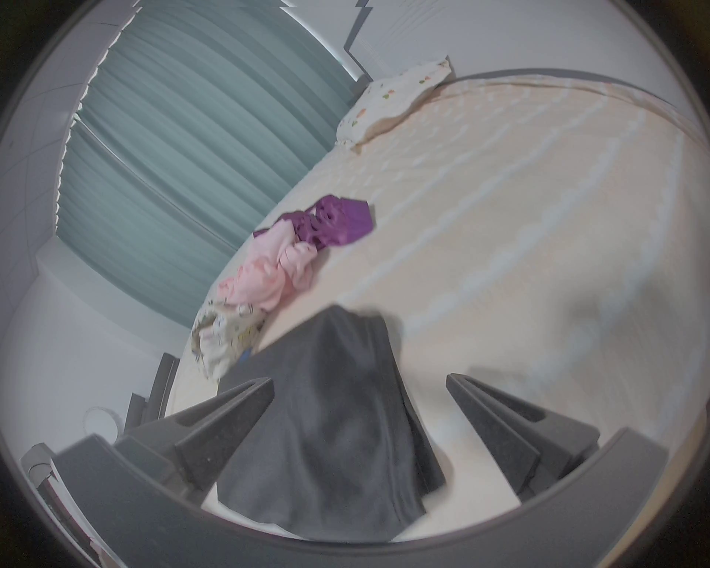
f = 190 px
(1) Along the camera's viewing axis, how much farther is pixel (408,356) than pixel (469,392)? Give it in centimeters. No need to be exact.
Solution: ~6 centimeters
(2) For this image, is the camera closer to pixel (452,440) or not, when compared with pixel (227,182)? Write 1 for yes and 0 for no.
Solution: 1
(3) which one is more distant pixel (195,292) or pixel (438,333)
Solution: pixel (195,292)
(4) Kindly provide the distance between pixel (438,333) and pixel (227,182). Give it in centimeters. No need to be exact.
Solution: ~176 centimeters
